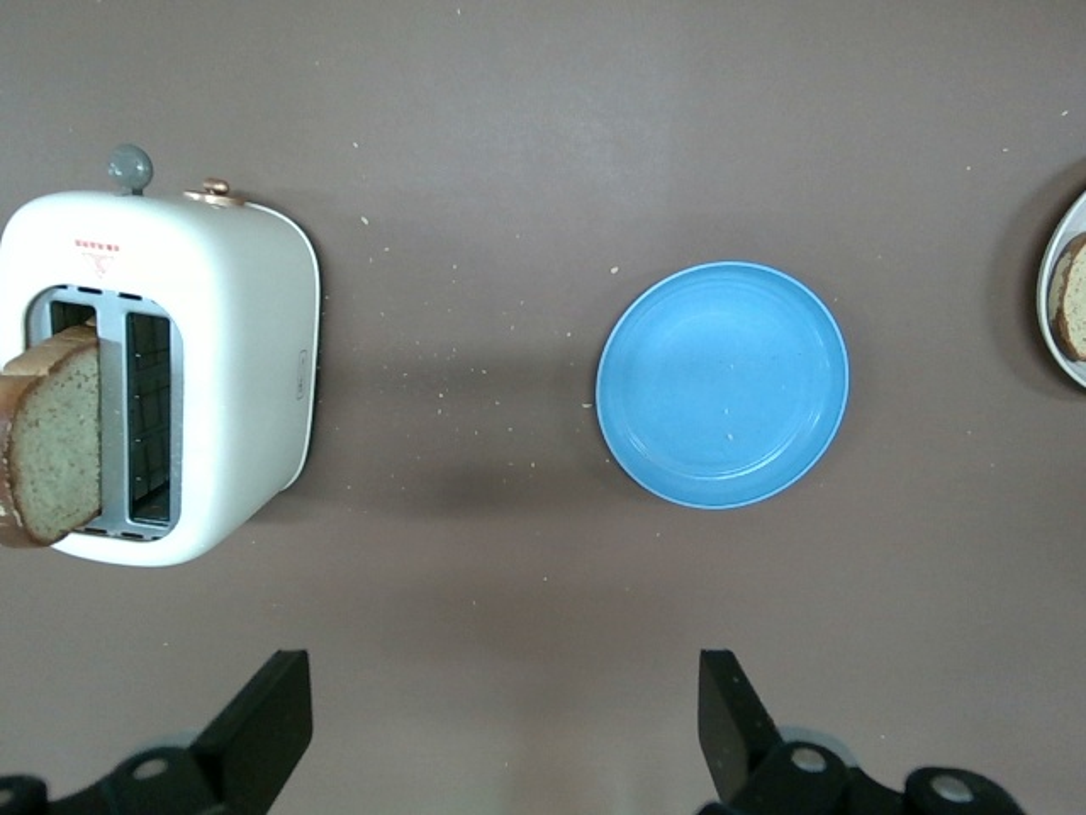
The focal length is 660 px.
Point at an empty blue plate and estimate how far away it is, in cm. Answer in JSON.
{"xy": [723, 384], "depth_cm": 53.2}
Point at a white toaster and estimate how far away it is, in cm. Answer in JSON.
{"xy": [229, 367], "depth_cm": 38.3}
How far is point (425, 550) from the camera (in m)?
0.578
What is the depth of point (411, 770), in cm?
64.0
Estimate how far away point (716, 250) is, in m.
0.511
